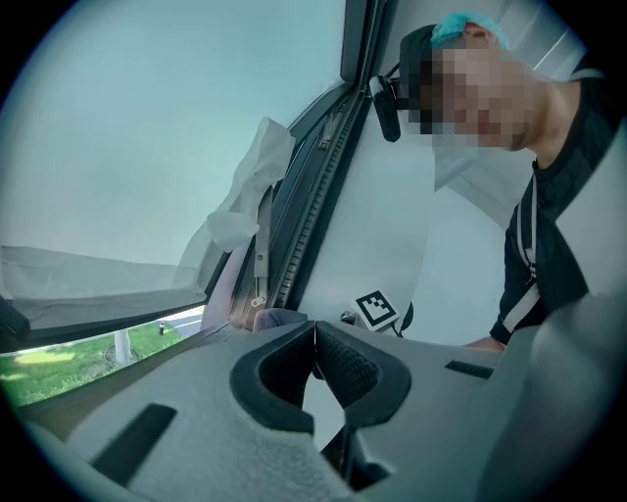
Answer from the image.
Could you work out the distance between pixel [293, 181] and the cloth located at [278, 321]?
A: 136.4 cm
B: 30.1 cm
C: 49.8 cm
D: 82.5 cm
B
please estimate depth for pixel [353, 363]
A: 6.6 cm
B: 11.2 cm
A
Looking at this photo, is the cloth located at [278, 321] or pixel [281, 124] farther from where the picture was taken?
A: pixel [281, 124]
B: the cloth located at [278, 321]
A
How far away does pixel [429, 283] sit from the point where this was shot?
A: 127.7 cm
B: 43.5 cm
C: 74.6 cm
B
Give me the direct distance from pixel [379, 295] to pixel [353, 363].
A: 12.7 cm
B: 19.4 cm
B
